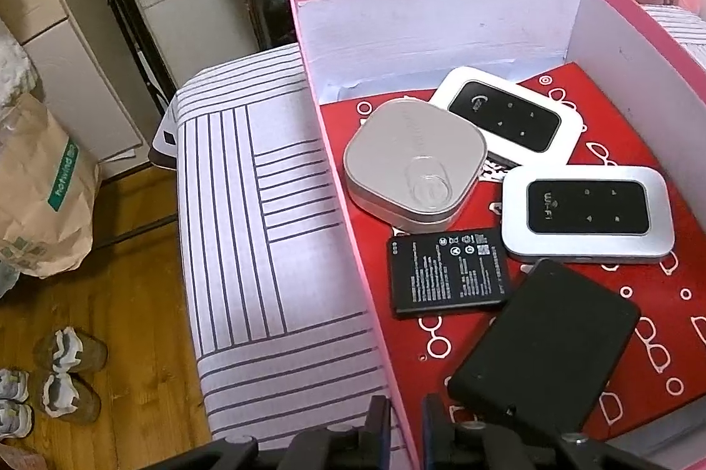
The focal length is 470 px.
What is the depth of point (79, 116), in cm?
94.0
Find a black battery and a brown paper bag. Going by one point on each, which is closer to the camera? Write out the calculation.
Black battery: pixel (457, 270), depth ≈ 24.8 cm
Brown paper bag: pixel (33, 211), depth ≈ 72.1 cm
Comparison: 24.8 < 72.1
Closer: black battery
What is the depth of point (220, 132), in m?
0.32
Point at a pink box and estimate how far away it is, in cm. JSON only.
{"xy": [377, 30], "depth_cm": 26.8}
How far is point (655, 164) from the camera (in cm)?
26.2
